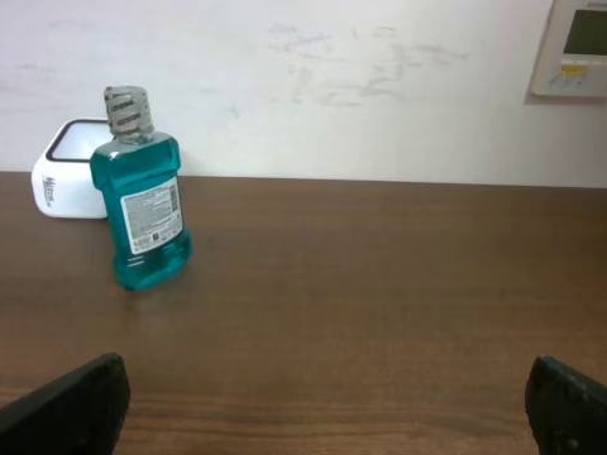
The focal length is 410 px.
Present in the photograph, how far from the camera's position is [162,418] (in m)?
0.276

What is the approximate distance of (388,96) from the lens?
1.864 ft

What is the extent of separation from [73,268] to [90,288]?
4.4 centimetres

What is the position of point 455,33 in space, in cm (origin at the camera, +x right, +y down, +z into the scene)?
(20.0, -25.5, 52.5)

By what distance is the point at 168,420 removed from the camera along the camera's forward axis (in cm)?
27.5

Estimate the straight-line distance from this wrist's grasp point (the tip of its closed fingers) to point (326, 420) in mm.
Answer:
206

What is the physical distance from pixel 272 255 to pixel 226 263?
0.049 metres

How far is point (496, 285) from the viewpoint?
410 millimetres

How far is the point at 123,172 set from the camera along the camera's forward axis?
0.338 metres

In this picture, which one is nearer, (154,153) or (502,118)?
(154,153)

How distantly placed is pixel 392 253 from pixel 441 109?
0.822ft

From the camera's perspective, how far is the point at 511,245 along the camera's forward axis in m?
0.478

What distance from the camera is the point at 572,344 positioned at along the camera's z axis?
1.112 feet

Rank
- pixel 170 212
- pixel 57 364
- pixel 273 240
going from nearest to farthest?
1. pixel 57 364
2. pixel 170 212
3. pixel 273 240

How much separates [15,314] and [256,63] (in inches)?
15.56

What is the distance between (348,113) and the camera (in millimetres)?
582

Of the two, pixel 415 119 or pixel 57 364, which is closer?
pixel 57 364

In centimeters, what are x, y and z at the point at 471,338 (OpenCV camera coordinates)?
(14.4, 9.5, 34.4)

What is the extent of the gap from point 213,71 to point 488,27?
0.369 metres

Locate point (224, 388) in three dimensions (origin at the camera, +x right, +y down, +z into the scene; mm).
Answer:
(-56, 116, 297)

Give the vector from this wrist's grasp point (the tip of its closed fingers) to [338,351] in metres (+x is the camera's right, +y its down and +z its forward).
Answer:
(0.023, 0.066, 0.235)

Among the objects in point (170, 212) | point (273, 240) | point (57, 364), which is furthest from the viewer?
point (273, 240)

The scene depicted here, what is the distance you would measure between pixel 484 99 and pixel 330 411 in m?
0.483

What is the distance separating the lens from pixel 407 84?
559 mm

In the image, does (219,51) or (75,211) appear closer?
(75,211)

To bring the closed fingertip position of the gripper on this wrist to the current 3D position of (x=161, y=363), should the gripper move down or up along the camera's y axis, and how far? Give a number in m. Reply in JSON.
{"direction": "down", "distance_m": 0.069}

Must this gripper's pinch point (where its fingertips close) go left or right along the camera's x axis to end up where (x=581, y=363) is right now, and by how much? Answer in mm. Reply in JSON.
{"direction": "right", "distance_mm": 222}
